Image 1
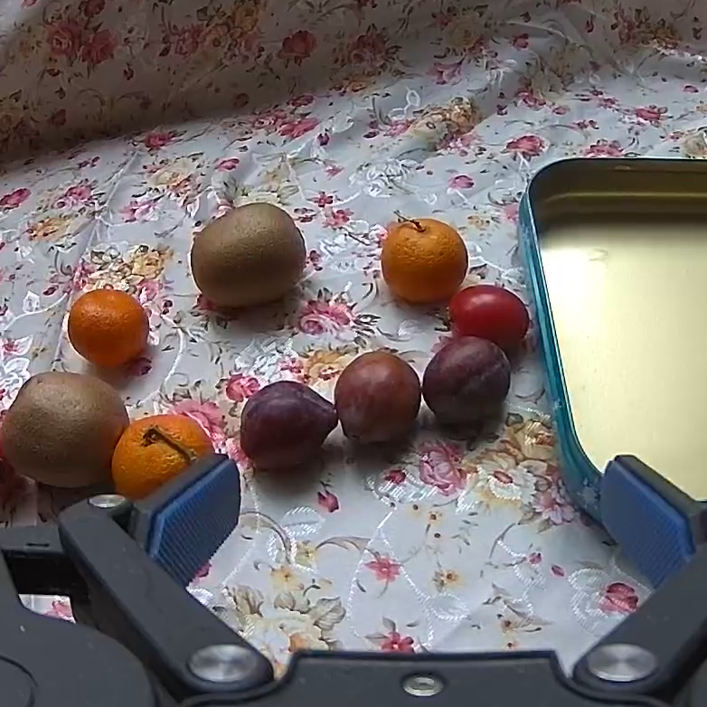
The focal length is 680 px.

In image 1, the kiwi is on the left.
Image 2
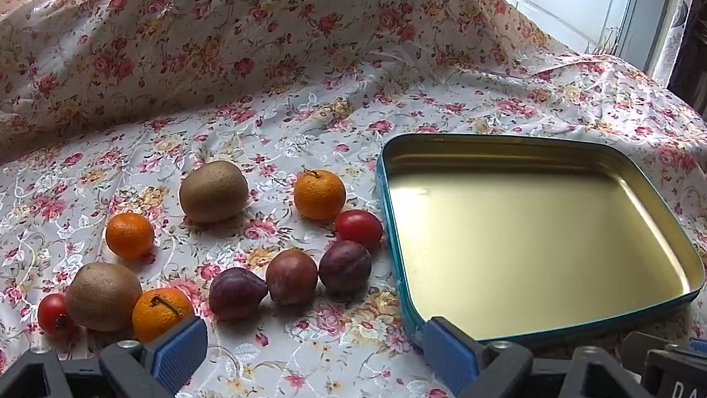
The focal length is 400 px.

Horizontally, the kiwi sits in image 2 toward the left.
